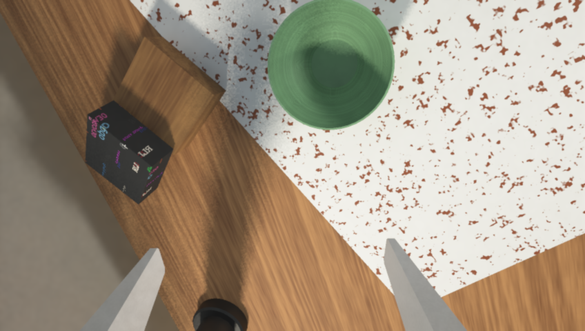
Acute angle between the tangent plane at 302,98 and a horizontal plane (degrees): 58
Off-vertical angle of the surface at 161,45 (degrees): 1
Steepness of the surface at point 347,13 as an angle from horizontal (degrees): 63
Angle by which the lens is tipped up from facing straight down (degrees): 25
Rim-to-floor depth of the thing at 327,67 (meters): 0.06
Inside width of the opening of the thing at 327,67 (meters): 0.11
